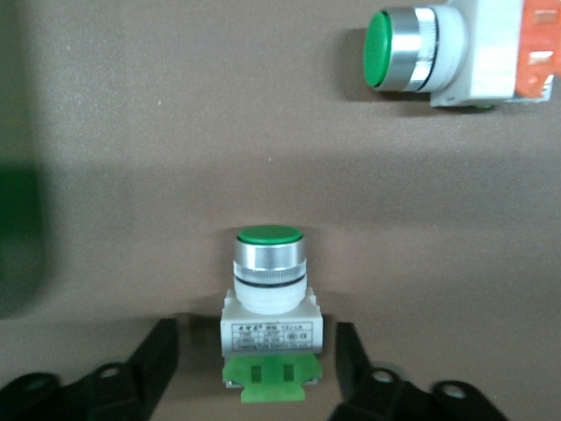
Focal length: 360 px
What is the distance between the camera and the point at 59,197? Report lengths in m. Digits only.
0.138

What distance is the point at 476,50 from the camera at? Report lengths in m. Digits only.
0.113

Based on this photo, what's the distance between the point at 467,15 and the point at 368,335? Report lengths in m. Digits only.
0.126

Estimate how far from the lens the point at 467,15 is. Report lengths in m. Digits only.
0.114

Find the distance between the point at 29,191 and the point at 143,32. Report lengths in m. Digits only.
0.074

